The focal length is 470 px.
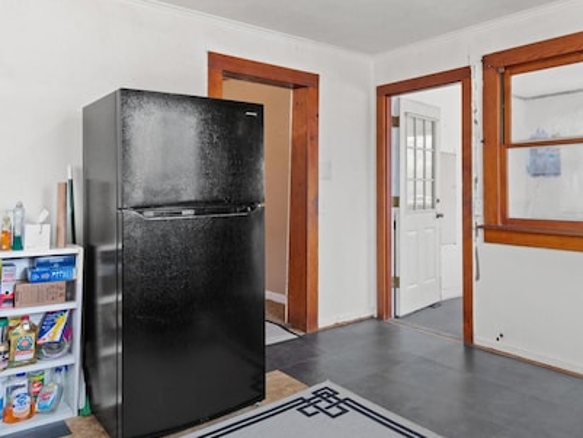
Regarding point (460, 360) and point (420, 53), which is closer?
point (460, 360)

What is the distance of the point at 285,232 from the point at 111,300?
2.71 metres

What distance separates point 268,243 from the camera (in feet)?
16.9

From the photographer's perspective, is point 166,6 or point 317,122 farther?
point 317,122

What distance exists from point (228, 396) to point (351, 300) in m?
2.00

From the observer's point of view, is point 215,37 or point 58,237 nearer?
point 58,237

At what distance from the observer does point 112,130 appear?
2311 mm

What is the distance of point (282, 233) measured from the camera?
4.99m

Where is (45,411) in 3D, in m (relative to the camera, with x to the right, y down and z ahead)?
(-1.30, 1.02, 2.67)

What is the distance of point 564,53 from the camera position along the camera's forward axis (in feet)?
9.75

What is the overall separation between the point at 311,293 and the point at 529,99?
2323 mm

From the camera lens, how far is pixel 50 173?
9.36 ft

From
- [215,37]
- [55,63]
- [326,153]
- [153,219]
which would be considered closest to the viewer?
[153,219]

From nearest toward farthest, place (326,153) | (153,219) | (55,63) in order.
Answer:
(153,219) → (55,63) → (326,153)

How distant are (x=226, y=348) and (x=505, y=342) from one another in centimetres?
213

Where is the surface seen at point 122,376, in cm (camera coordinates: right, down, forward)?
(-77, 72, 228)

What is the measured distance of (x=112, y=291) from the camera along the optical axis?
2.35 metres

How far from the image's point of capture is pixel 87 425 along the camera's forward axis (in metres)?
2.60

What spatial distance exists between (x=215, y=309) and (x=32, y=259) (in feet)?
3.34

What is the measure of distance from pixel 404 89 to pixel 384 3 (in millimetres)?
1146

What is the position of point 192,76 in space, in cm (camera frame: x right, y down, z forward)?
(-69, -102, 333)

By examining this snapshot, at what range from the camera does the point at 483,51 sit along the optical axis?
11.3 feet

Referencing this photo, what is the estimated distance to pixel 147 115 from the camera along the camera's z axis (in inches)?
89.3
